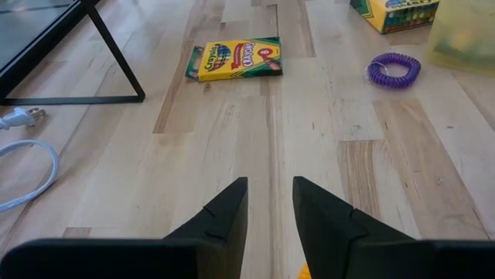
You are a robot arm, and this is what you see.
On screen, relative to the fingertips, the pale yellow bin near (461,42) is higher.
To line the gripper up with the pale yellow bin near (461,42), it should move 188 millimetres to the right and 64 millimetres up.
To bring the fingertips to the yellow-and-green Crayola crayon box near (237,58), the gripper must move 25 millimetres to the left, 47 millimetres up and 219 millimetres forward.
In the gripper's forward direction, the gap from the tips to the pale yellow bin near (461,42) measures 154 millimetres.
